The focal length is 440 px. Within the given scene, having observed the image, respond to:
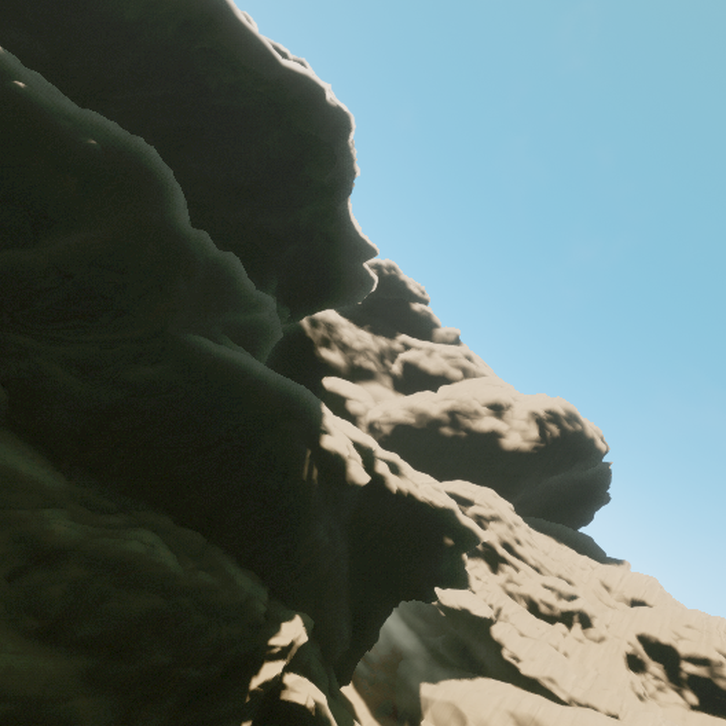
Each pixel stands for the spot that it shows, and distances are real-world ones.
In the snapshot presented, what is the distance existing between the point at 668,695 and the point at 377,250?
5562 centimetres

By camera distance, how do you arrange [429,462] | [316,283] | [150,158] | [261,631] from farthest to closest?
[429,462]
[316,283]
[150,158]
[261,631]

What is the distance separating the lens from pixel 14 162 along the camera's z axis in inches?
736

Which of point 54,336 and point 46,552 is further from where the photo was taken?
point 54,336

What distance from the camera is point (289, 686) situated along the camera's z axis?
55.3ft

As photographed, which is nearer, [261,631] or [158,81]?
[261,631]

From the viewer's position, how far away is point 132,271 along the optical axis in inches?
838

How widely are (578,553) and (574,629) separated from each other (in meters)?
26.3

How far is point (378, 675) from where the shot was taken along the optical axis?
41.4m

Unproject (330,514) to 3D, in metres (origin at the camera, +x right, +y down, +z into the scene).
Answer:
(-2.00, 9.59, 27.19)

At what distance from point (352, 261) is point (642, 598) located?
5575 centimetres

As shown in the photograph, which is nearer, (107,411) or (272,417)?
(107,411)

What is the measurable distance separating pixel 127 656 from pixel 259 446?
37.2ft

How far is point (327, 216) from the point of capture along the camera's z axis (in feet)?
162

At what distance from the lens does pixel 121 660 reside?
545 inches

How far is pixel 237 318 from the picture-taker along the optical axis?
3422 cm

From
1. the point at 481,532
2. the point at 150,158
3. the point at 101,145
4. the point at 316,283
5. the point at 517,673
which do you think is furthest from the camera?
the point at 316,283

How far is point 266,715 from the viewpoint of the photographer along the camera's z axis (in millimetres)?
16669

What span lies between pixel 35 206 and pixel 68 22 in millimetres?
24457

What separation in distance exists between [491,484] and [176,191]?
68111mm

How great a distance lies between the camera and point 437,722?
33000 millimetres

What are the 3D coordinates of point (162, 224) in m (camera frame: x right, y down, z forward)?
(-9.99, -6.85, 22.78)

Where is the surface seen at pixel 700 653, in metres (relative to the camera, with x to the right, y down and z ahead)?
(32.48, 28.01, 39.88)
